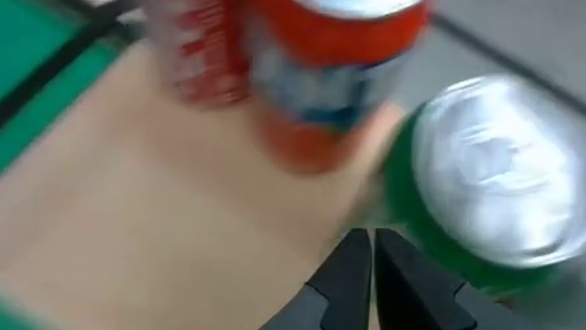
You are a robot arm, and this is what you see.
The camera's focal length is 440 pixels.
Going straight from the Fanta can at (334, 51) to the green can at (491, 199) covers 6.7 cm.
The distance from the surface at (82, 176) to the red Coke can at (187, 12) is 10.7 cm.
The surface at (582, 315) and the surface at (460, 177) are 6.4 cm apart.
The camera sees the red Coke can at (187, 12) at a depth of 17.4 cm.
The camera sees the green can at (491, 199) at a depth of 10.6 cm.
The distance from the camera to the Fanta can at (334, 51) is 14.0 cm.
